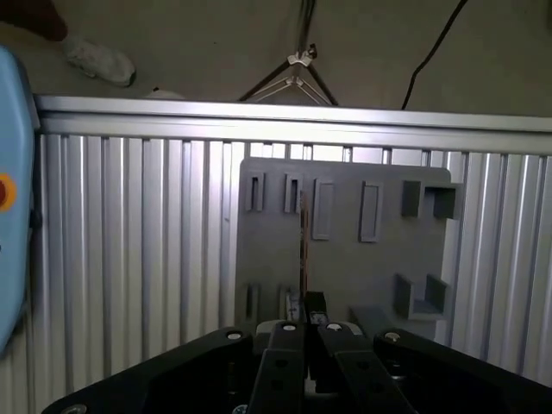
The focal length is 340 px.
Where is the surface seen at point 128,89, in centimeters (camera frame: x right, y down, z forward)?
(-47.4, -39.0, 108.6)

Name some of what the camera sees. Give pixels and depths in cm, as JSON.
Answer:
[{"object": "grey tray", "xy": [345, 276], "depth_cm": 34.0}]

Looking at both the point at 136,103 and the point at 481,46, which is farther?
the point at 481,46

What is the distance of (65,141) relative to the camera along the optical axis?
0.33m

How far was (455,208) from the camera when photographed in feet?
0.98

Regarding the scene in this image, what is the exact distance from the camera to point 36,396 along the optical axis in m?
0.35

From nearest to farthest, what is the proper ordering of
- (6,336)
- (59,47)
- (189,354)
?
(189,354) < (6,336) < (59,47)

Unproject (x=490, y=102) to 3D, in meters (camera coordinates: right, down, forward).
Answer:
(0.696, -0.353, 1.098)

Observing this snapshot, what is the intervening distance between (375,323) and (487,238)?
15.2 centimetres

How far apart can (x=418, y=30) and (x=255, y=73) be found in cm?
54.0

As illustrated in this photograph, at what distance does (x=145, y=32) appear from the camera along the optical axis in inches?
42.26

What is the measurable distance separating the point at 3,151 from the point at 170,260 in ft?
0.57

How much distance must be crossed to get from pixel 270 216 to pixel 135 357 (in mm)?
203

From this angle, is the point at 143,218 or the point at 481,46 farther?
the point at 481,46

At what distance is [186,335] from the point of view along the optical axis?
35.0cm

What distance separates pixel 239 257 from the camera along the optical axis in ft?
1.10

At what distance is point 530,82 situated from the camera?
1098mm

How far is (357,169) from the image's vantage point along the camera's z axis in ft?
1.08
